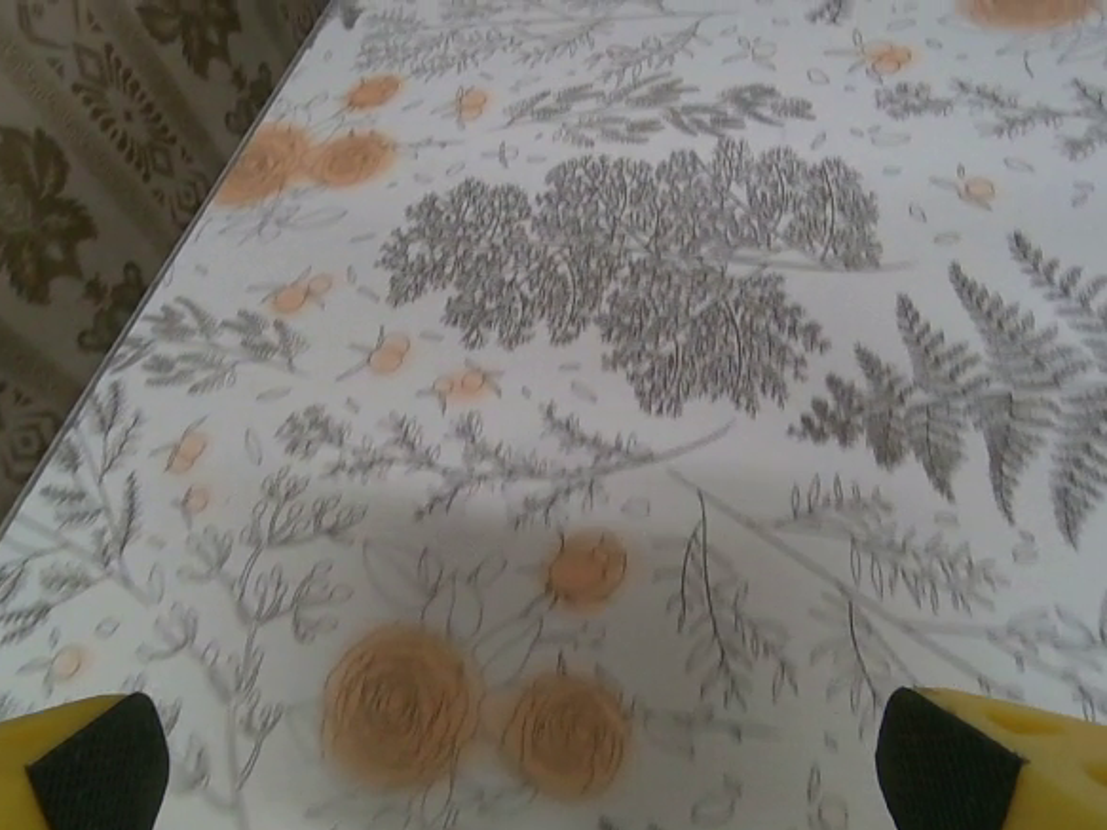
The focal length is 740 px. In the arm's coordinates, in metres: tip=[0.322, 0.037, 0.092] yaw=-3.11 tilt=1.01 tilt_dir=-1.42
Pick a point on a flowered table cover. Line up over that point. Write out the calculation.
Flowered table cover: pixel (602, 403)
Going straight down, the gripper lands at: (584, 800)
Error right in the picture ≈ 0.011 m
Error up in the picture ≈ 0.101 m
Picture right, in the arm's axes = (cos(yaw), sin(yaw)) = (cos(-3.11), sin(-3.11)) = (-1.000, -0.032)
Picture up, in the arm's axes = (-sin(yaw), cos(yaw)) = (0.032, -1.000)
Move = error right × picture right + error up × picture up = 0.011 × (-1.000, -0.032) + 0.101 × (0.032, -1.000) = (-0.008, -0.101) m
Target = tip + move = (0.322, 0.037) + (-0.008, -0.101) = (0.314, -0.064) m
Distance to move = √((-0.008)² + (-0.101)²) = 0.101 m
Lined up already (within 0.02 m)? 0.101 ≥ 0.02, so no
